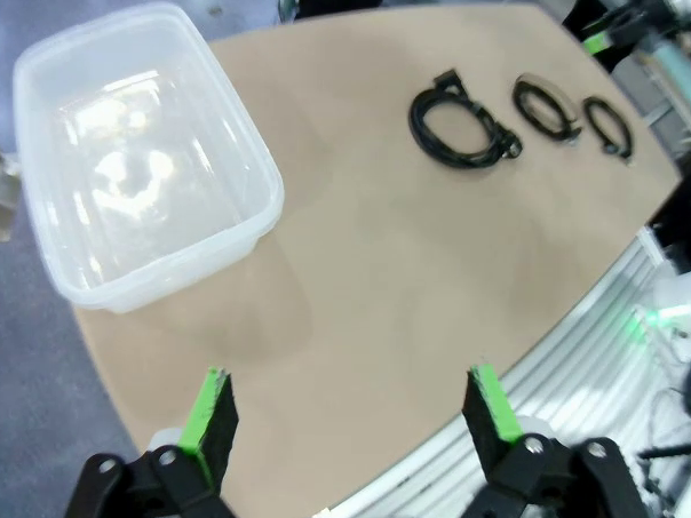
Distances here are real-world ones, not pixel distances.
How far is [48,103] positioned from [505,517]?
1.855 feet

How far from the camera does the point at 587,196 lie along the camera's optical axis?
62.6cm

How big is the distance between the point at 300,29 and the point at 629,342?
2.888 feet

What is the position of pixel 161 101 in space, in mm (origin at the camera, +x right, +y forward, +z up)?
(-233, 468, 202)

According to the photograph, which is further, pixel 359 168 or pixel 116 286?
pixel 359 168

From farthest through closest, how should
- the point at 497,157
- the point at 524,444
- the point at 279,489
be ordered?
the point at 497,157 > the point at 279,489 > the point at 524,444

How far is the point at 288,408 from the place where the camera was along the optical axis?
1.256ft

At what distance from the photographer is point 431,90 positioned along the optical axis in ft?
1.927

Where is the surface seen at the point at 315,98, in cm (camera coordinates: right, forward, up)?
(-4.2, 53.9, 21.9)

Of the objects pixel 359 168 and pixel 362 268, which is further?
pixel 359 168

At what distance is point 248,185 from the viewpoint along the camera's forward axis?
15.62 inches

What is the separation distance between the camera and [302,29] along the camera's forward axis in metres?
0.595

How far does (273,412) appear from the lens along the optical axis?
1.239ft

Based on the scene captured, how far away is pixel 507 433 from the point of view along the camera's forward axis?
98 millimetres

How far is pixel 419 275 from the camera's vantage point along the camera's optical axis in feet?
1.562

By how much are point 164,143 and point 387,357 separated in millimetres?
355

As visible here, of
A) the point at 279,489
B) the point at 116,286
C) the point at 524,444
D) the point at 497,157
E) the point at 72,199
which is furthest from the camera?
the point at 497,157

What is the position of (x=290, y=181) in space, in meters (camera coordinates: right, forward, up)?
(-0.065, 0.479, 0.091)

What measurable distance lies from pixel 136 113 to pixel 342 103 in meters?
0.276

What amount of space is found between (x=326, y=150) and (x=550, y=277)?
351 millimetres

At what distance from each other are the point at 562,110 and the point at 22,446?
1.631 metres

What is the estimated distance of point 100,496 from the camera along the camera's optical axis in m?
0.073
